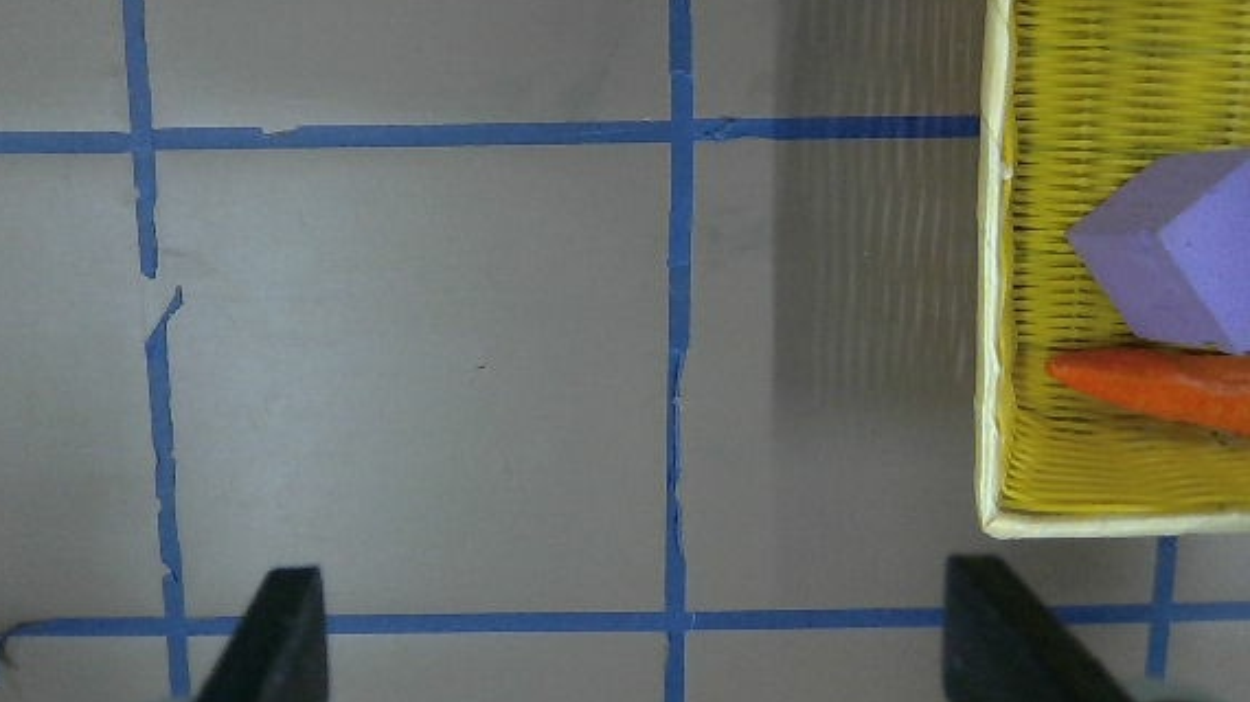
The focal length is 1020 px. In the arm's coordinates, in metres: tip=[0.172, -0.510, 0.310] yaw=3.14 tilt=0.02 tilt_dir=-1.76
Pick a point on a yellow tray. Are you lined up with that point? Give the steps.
Yellow tray: at (998, 128)
Spot straight below the gripper: (582, 287)
Error right in the picture ≈ 0.158 m
Error up in the picture ≈ 0.069 m
Picture right, in the arm's axes = (cos(yaw), sin(yaw)) = (cos(3.14), sin(3.14)) = (-1.000, 0.002)
Picture up, in the arm's axes = (-sin(yaw), cos(yaw)) = (-0.002, -1.000)
Move = error right * picture right + error up * picture up = 0.158 * (-1.000, 0.002) + 0.069 * (-0.002, -1.000) = (-0.158, -0.069) m
New position = tip + move = (0.172, -0.510) + (-0.158, -0.069) = (0.014, -0.579) m
Distance to move = sqrt((-0.158)^2 + (-0.069)^2) = 0.172 m
Lined up (within 0.02 m)? 0.172 >= 0.02, so no
